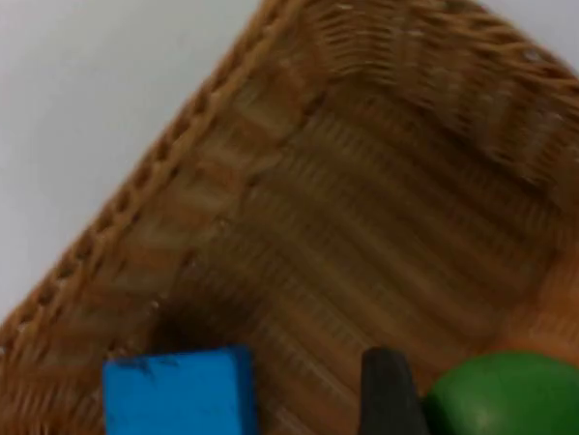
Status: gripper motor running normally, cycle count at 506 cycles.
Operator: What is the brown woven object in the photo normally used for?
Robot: Holding or carrying things
Operator: I need the actual distance from the blue cube @ (177, 399) to the basket @ (270, 128), not the on-screen one. Use inches.
Robot: 5.1
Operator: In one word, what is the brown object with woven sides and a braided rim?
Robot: Basket
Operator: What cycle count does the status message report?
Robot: The reported cycle count is 506 cycles.
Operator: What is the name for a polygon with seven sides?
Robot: A heptagon
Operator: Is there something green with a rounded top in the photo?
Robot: Yes, there is
